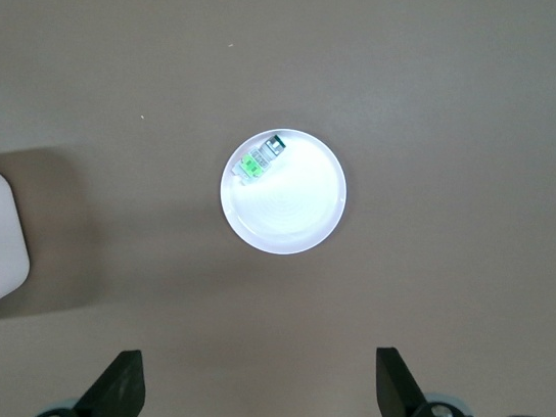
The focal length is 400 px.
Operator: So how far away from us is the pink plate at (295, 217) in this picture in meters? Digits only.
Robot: 0.600
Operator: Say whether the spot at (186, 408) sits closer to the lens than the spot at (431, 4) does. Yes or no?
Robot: No.
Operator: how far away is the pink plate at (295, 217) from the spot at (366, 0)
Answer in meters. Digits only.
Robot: 0.325
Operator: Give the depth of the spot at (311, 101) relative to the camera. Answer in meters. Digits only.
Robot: 0.577
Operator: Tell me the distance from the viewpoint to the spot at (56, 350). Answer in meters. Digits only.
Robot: 0.651
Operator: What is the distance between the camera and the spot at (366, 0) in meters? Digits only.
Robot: 0.555
